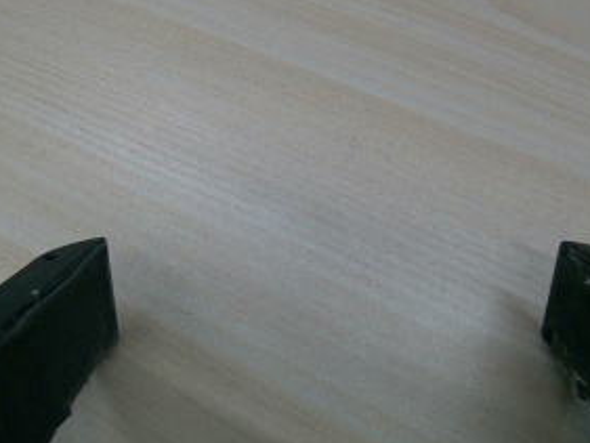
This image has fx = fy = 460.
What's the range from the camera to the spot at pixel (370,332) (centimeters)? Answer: Somewhere near 10.0 centimeters.
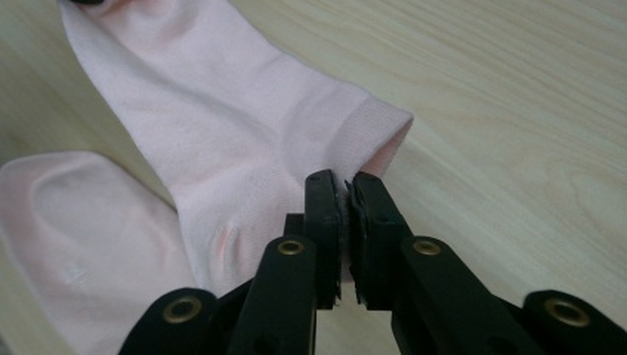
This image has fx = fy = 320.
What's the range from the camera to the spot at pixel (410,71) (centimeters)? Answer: Somewhere near 19.3 centimeters.
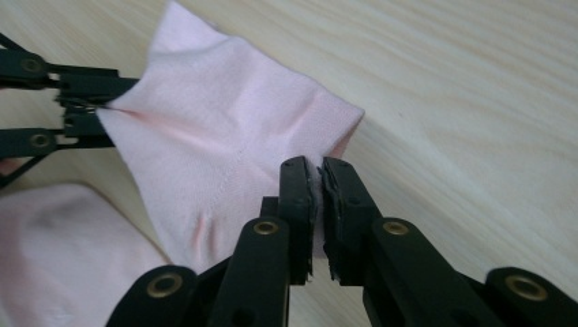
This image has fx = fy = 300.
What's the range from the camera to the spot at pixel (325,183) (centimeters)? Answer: Somewhere near 8.7 centimeters.
